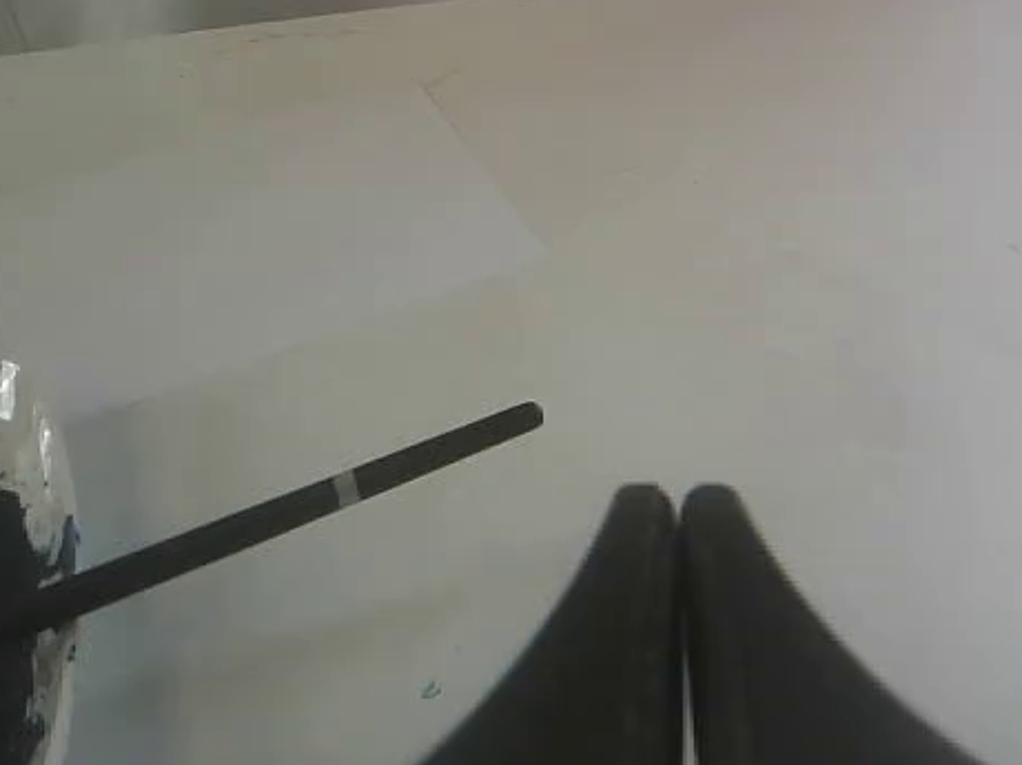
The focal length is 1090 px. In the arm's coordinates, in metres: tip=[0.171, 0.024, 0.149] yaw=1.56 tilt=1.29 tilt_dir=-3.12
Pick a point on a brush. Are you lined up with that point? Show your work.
Brush: pixel (284, 513)
Going straight down, the gripper lands: below the image
Gap right in the image ≈ -0.113 m
Gap up in the image ≈ 0.128 m
Image right, in the arm's axes = (cos(yaw), sin(yaw)) = (cos(1.56), sin(1.56)) = (0.011, 1.000)
Image up, in the arm's axes = (-sin(yaw), cos(yaw)) = (-1.000, 0.011)
Move = gap right × image right + gap up × image up = -0.113 × (0.011, 1.000) + 0.128 × (-1.000, 0.011) = (-0.129, -0.112) m
New position = tip + move = (0.171, 0.024) + (-0.129, -0.112) = (0.042, -0.088) m
Distance to move = √((-0.129)² + (-0.112)²) = 0.171 m
Lined up (within 0.02 m)? 0.171 ≥ 0.02, so no
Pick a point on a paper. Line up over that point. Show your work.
Paper: pixel (240, 238)
Going straight down, the gripper lands: below the image
Gap right in the image ≈ -0.199 m
Gap up in the image ≈ 0.328 m
Image right, in the arm's axes = (cos(yaw), sin(yaw)) = (cos(1.56), sin(1.56)) = (0.011, 1.000)
Image up, in the arm's axes = (-sin(yaw), cos(yaw)) = (-1.000, 0.011)
Move = gap right × image right + gap up × image up = -0.199 × (0.011, 1.000) + 0.328 × (-1.000, 0.011) = (-0.330, -0.195) m
New position = tip + move = (0.171, 0.024) + (-0.330, -0.195) = (-0.159, -0.171) m
Distance to move = √((-0.330)² + (-0.195)²) = 0.383 m
Lined up before moving (within 0.02 m)? 0.383 ≥ 0.02, so no
